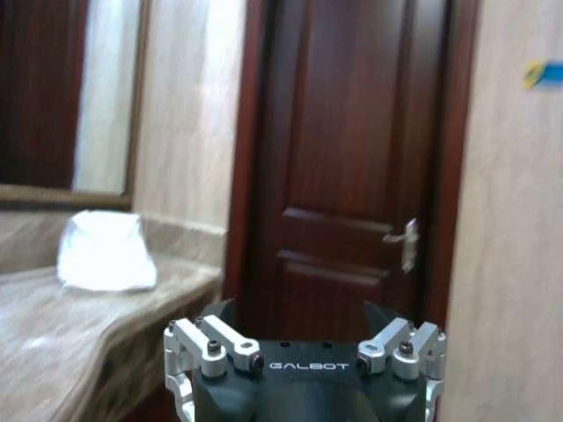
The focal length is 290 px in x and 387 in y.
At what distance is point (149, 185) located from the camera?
3.734 ft

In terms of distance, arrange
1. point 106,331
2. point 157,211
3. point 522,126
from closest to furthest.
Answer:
point 106,331, point 522,126, point 157,211

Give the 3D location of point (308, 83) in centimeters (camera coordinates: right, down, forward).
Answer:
(8.8, -38.0, 113.0)

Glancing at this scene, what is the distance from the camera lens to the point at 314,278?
3.626 feet

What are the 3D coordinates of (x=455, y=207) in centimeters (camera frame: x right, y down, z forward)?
(54.4, -1.0, 92.2)

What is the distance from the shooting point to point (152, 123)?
1.15 m

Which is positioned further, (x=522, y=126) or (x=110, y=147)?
(x=110, y=147)

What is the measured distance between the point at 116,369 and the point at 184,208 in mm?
558

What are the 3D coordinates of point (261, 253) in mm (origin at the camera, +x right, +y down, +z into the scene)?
(-96, 123, 1142)

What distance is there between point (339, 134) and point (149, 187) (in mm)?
762

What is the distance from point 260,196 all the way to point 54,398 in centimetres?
83.0

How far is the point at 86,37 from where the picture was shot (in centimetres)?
120.5

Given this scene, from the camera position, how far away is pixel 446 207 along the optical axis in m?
0.93

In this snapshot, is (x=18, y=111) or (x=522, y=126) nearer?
(x=522, y=126)

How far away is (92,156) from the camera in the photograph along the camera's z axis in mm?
1183

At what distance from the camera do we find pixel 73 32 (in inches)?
48.53

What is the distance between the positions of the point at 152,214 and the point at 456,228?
1089mm

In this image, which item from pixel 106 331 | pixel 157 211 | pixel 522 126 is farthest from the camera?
pixel 157 211

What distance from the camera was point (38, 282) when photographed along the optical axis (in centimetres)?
68.2

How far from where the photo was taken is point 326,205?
1.11 m

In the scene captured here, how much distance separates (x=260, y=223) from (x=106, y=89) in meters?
0.77

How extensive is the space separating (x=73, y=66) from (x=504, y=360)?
5.975 feet

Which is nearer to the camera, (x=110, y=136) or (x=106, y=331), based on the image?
(x=106, y=331)
